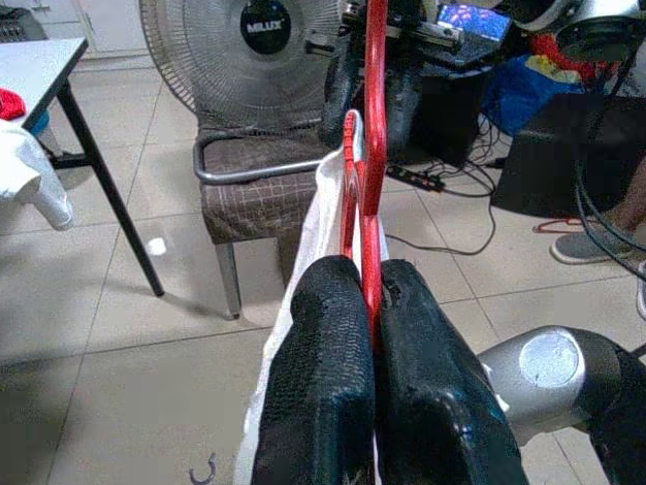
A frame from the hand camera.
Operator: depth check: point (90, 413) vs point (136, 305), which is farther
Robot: point (136, 305)
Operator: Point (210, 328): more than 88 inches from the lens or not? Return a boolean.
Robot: false
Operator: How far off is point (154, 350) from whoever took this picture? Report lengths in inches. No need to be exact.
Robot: ~44 inches
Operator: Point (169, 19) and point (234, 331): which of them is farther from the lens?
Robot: point (234, 331)
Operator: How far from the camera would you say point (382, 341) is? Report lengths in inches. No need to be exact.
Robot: ~3 inches
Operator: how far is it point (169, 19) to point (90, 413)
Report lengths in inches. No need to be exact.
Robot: ~35 inches
